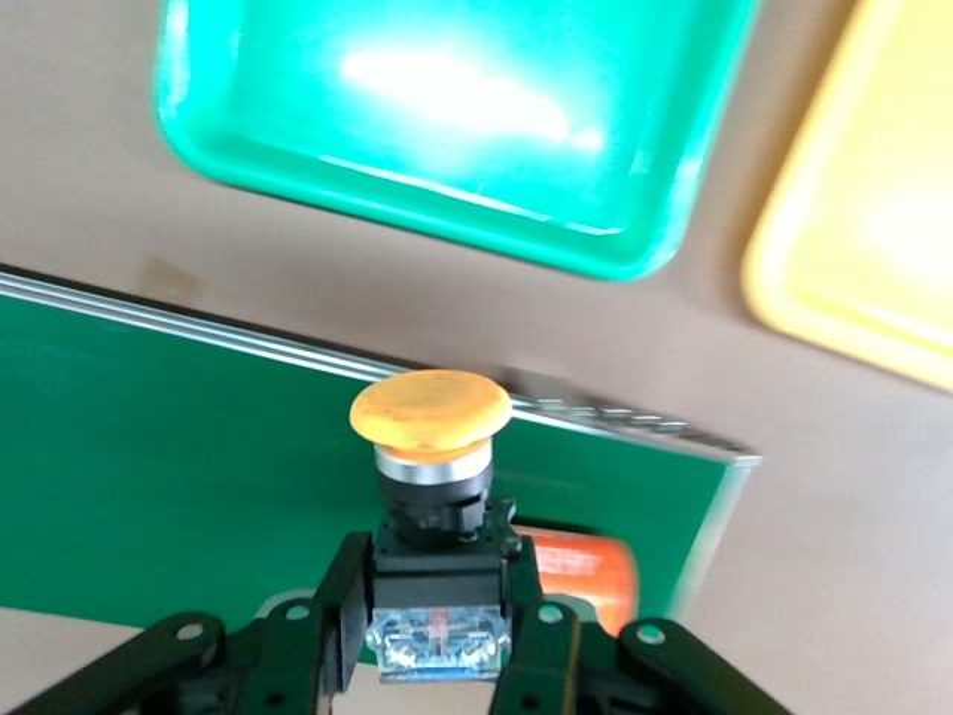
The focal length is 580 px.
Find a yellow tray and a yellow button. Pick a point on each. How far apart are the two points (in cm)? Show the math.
Yellow tray: at (849, 261), depth ~ 32.5 cm
Yellow button: at (428, 416), depth ~ 14.1 cm
Difference in the image plane ~ 23.3 cm
Depth difference = 32.5 - 14.1 = 18.4 cm
Straight-line distance = sqrt(difference in the image plane**2 + depth difference**2) = sqrt(23.3**2 + 18.4**2) = 29.7 cm
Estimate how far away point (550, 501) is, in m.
0.276
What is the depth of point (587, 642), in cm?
11.4
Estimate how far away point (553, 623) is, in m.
0.113
